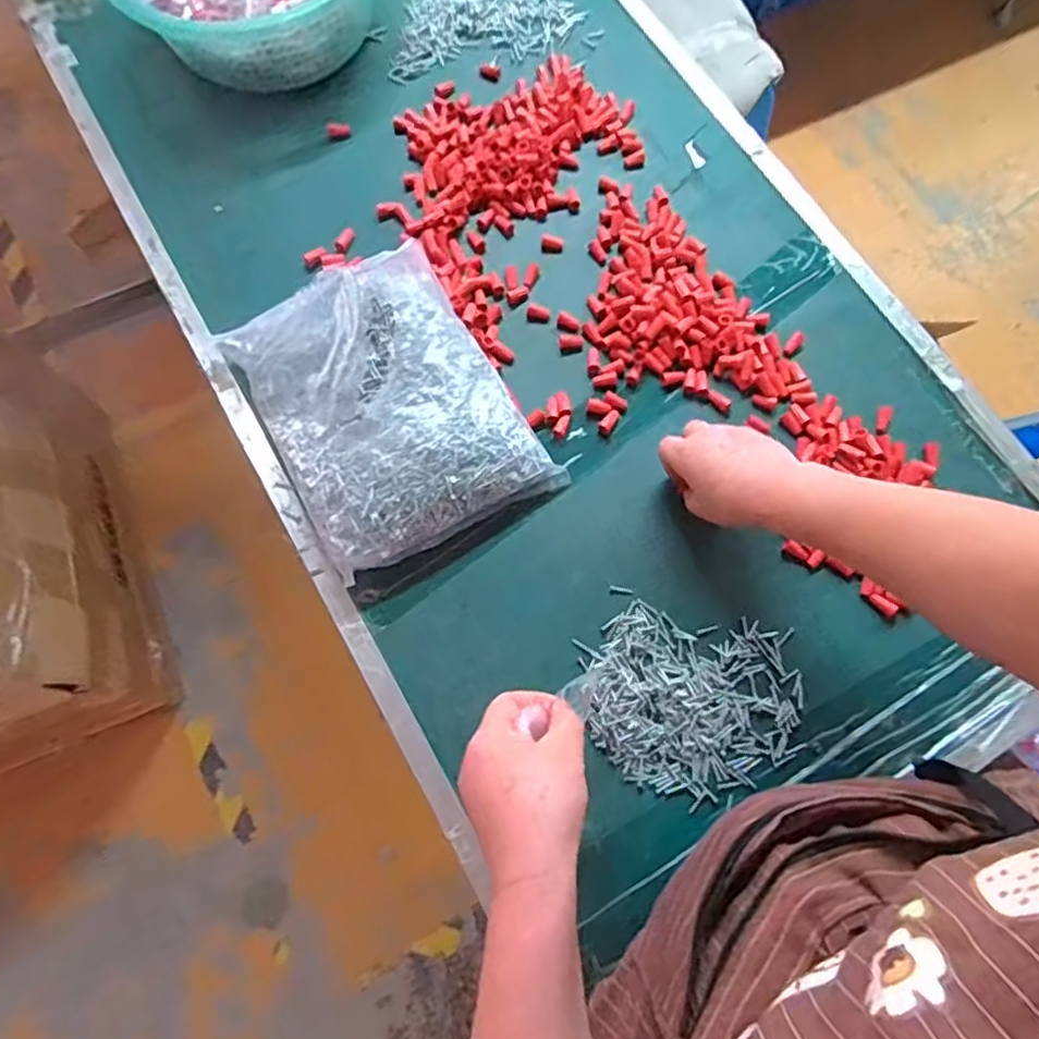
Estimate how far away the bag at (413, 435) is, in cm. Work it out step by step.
Edges: (322, 271), (460, 532)
Physical span ≈ 25.1 cm
Span in pixels = sqrt((460 - 322)^2 + (532 - 271)^2) = 295 px
Focal length ≈ 690 px
Distance = focal length * physical span / span in pixels = 690 * 25.1 / 295 = 58.7 cm
